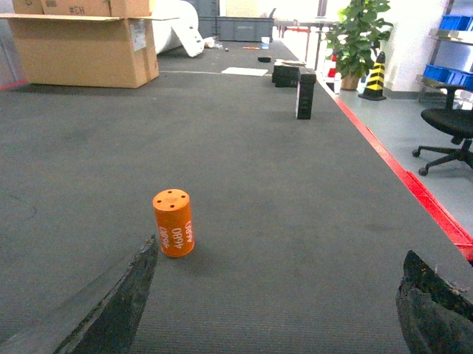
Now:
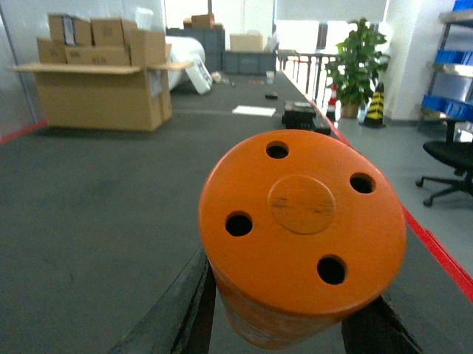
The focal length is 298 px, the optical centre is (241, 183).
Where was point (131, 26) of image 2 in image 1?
out of view
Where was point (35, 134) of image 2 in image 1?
[14, 90]
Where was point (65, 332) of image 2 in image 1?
[21, 254]
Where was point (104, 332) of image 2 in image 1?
[61, 255]
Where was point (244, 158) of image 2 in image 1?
moved
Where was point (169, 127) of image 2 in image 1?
[154, 85]
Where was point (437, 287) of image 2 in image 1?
[411, 219]
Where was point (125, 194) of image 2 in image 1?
[100, 140]
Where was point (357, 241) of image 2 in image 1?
out of view
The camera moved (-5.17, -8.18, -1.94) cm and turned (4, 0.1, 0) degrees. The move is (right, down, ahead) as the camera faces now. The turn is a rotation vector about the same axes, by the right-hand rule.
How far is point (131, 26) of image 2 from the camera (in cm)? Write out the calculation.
In image 1: out of view, so can't triangulate
Depth ~ 114.7 cm
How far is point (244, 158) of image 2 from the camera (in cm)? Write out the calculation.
In image 1: it moved, so can't triangulate
Depth ~ 7.2 cm
